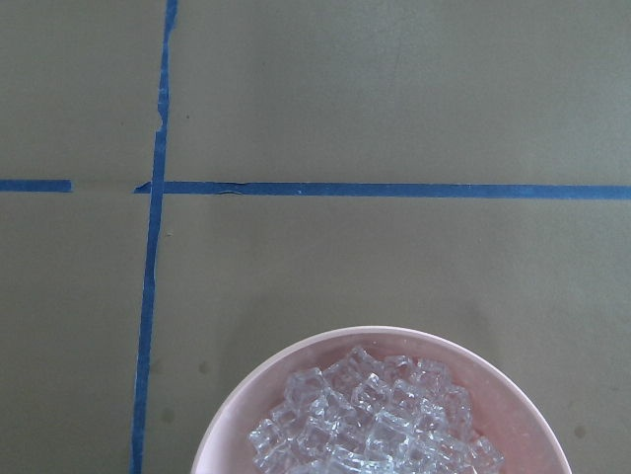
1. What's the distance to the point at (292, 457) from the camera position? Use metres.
0.293 metres
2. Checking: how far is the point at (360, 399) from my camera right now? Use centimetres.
29.4 centimetres
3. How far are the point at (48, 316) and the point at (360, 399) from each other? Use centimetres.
25.4 centimetres
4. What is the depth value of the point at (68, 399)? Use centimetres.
35.3 centimetres
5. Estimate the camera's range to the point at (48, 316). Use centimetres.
36.2 centimetres
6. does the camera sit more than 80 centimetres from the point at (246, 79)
no
